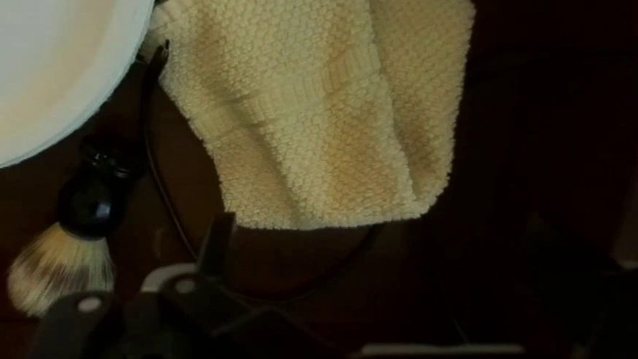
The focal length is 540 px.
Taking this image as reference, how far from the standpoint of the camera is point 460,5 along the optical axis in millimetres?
259

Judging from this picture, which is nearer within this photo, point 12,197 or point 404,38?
point 404,38

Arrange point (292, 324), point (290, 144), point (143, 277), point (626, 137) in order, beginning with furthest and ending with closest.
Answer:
point (143, 277)
point (290, 144)
point (626, 137)
point (292, 324)

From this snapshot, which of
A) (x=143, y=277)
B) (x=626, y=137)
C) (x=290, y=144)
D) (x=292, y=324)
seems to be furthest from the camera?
(x=143, y=277)

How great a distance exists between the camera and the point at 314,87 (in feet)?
0.869

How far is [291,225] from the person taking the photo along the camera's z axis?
30.4cm

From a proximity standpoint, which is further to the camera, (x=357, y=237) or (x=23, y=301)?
(x=357, y=237)

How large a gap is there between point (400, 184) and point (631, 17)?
0.117 metres

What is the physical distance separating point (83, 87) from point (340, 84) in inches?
5.08

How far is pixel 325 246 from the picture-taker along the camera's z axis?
0.358m

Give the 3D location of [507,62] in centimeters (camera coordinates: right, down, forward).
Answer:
(10.7, -6.7, 31.2)

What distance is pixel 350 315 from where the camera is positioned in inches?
15.09

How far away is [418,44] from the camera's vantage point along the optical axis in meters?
0.258

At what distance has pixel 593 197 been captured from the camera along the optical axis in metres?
0.250

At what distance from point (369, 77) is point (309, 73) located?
0.030m

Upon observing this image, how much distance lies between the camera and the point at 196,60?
279mm

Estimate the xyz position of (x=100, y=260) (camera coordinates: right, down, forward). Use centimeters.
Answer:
(-12.9, 4.8, 31.1)

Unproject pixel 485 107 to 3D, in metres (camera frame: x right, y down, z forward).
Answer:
(0.098, -0.043, 0.326)

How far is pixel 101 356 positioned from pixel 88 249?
22.4 centimetres

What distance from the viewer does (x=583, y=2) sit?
270 mm

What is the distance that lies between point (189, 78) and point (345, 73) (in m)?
0.088

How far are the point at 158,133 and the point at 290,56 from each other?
10.2 centimetres
